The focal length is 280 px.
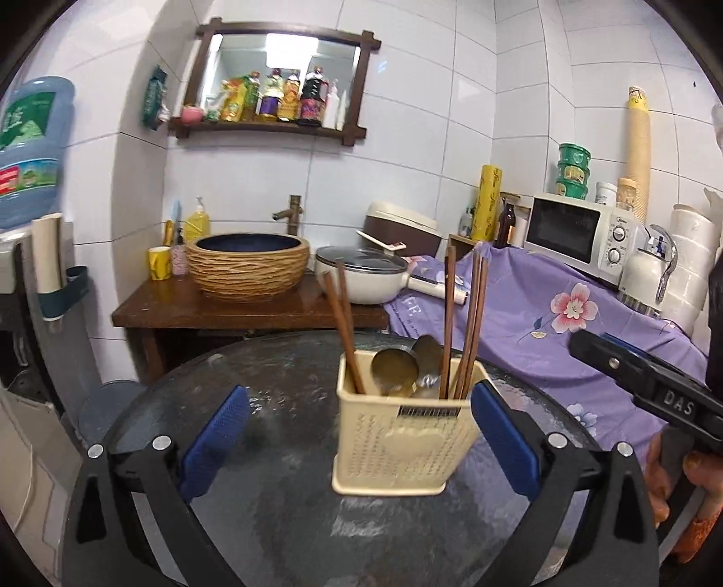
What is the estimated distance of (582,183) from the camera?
72.9 cm

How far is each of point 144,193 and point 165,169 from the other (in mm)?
204

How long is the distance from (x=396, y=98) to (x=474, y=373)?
1.18 metres

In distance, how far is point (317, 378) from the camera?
1.545ft

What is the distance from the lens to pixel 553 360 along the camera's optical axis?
0.61m

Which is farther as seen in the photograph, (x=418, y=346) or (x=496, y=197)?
(x=496, y=197)

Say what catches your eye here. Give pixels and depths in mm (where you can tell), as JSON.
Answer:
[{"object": "round glass table", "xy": [279, 379]}, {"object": "cream utensil holder", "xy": [400, 440], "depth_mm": 223}]

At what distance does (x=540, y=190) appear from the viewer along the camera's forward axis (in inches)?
36.61

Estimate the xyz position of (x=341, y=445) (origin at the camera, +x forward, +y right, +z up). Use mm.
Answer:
(231, -17, -130)

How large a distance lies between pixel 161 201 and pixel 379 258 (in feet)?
2.86

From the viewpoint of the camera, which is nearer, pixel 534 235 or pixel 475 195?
pixel 534 235

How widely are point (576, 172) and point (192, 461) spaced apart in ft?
4.03

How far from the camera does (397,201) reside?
1.15 meters

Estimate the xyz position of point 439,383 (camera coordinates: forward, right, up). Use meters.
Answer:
(0.265, 0.079, -0.080)

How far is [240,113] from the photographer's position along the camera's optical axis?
2.409 feet

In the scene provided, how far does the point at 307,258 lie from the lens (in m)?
0.80

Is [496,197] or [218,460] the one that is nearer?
[218,460]

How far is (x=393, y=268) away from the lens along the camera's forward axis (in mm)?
763
